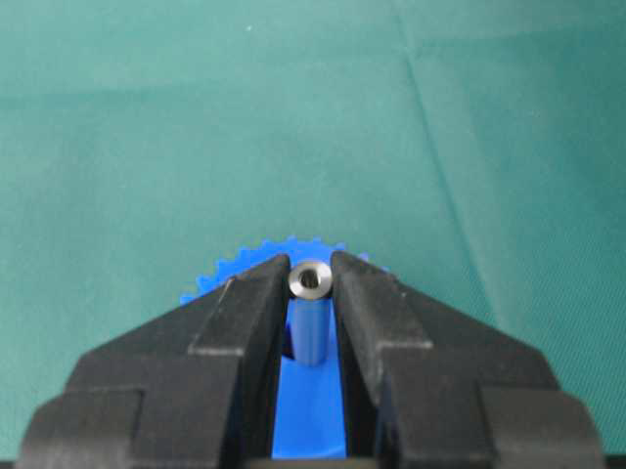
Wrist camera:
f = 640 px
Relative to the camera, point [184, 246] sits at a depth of 26.0 centimetres.
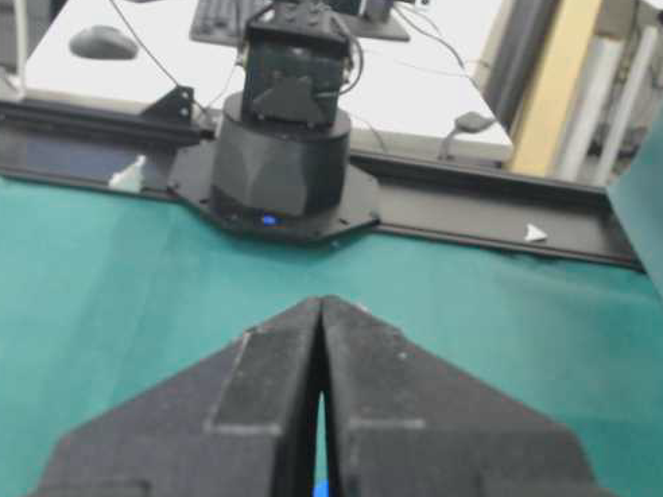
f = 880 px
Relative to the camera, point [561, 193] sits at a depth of 96.4 centimetres.
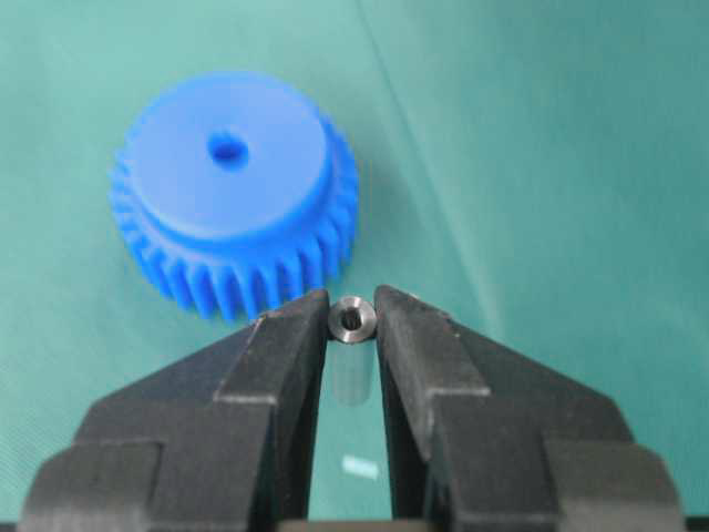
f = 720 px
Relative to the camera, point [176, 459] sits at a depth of 7.9 centimetres.
